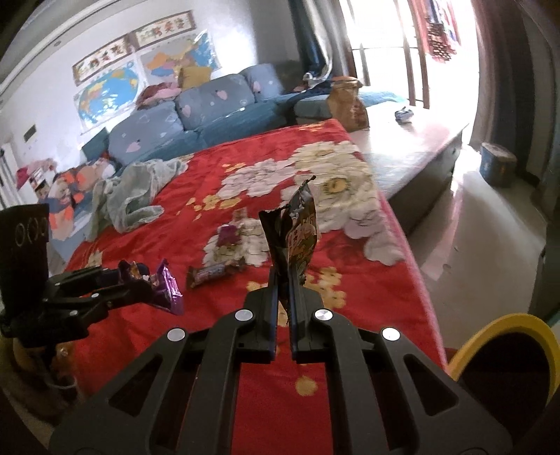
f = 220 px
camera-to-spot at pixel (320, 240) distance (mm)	264
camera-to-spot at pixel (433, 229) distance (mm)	918
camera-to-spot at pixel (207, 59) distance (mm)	2228
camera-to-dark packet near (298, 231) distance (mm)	105
